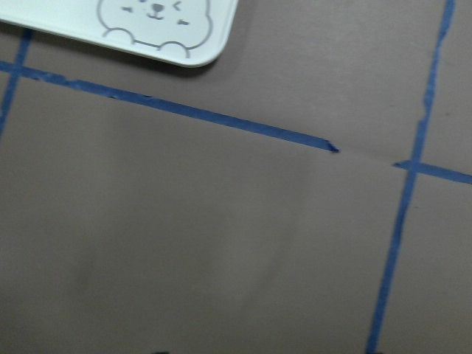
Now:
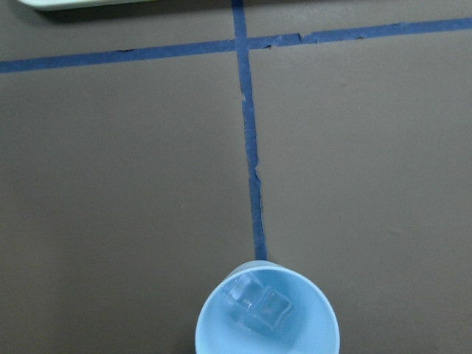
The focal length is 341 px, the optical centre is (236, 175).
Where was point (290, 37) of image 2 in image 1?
[57, 77]
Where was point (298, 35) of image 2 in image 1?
[63, 77]
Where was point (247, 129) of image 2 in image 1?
out of view
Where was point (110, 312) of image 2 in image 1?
out of view
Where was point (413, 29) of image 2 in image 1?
[158, 105]
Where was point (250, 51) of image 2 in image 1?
[20, 77]
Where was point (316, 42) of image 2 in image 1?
[75, 88]
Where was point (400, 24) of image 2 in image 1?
[149, 97]
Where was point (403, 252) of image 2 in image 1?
[74, 281]
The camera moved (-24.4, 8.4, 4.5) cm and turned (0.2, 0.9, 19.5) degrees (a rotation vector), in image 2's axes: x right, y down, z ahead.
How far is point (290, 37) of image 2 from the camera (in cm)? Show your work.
In image 1: (57, 77)
Lens distortion: small
With the camera's turn undone = (57, 77) rotated by (-0.2, -0.9, -19.5) degrees = (28, 144)
Shift in x = 28 - 290 = -262 px
Pixels from centre = 28 - 236 = -208 px
Depth = (focal length * move right - pixels from centre * move ahead) / shift = (341 * (-24.4) - (-208) * 4.5) / (-262) = (-8320.4 - (-936)) / (-262) = -7384.4 / (-262) = 28.2 cm
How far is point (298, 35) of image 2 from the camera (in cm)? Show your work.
In image 1: (63, 77)
Lens distortion: small
With the camera's turn undone = (63, 77) rotated by (-0.2, -0.9, -19.5) degrees = (34, 142)
Shift in x = 34 - 298 = -264 px
Pixels from centre = 34 - 236 = -202 px
Depth = (focal length * move right - pixels from centre * move ahead) / shift = (341 * (-24.4) - (-202) * 4.5) / (-264) = (-8320.4 - (-909)) / (-264) = -7411.4 / (-264) = 28.1 cm
